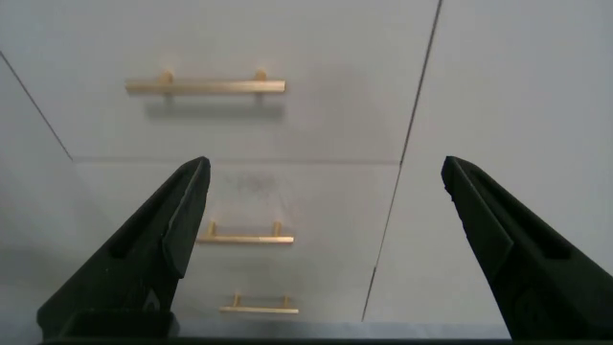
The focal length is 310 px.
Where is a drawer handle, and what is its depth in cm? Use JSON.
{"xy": [167, 86], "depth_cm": 26.8}
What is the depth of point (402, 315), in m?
0.710
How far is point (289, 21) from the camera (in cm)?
25.3
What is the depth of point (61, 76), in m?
0.288
